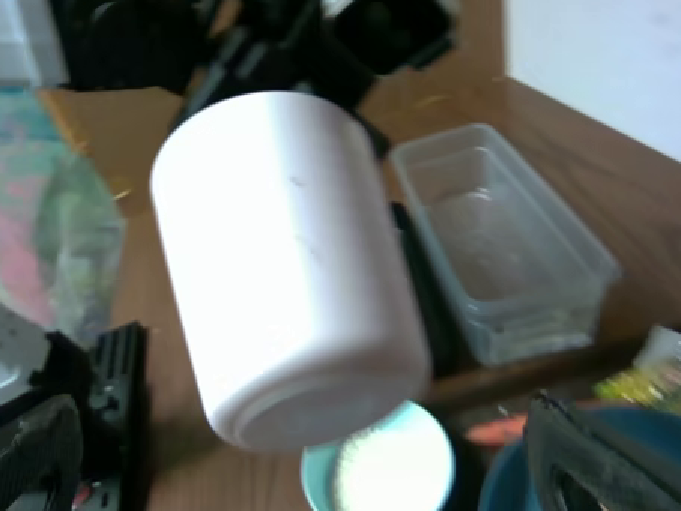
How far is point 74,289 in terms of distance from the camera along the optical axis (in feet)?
3.290

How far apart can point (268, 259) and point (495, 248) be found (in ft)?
1.761

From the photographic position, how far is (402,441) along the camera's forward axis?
42.7cm

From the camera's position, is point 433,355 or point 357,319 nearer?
point 357,319

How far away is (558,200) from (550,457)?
0.468 meters

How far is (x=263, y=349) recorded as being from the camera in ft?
0.346

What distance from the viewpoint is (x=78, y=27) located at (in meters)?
0.226

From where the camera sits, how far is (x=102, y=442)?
457mm

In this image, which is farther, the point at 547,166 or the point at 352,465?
the point at 547,166

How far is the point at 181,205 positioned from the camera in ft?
0.410

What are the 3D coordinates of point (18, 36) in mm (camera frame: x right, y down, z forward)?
(-153, -104, 221)

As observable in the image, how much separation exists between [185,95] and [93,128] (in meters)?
0.673

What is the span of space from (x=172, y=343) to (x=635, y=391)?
0.505 meters

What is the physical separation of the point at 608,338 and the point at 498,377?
0.111 m

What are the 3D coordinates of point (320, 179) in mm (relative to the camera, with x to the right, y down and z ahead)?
(-5, -20, 129)

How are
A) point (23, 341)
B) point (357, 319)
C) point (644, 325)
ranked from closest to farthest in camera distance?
point (357, 319) < point (23, 341) < point (644, 325)

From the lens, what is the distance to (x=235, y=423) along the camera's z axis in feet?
0.370

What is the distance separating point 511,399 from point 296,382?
0.043 metres

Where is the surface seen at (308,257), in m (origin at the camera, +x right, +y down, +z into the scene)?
(-0.008, 0.001, 0.115)

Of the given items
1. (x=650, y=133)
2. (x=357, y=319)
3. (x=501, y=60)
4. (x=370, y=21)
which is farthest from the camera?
(x=501, y=60)

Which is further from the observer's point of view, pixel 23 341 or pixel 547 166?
pixel 547 166

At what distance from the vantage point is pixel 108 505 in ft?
1.414

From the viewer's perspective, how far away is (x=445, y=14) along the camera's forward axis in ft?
0.685
